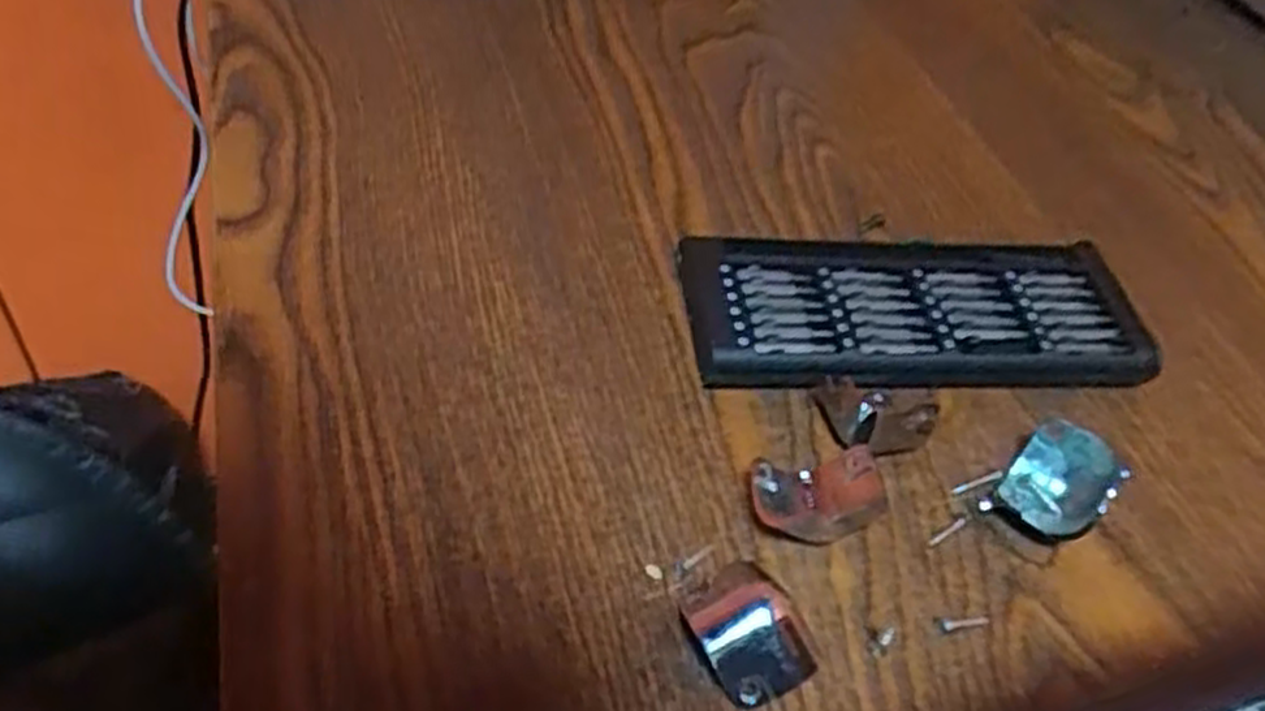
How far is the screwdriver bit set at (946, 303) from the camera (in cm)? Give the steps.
Edge pixels: (686, 315), (1139, 315)
Physical size ≈ 15.1 cm
Size in the image = 1139 - 686 = 453 px
Focal length ≈ 1010 px
Depth = focal length · physical size / size in the image = 1010 · 15.1 / 453 = 33.7 cm
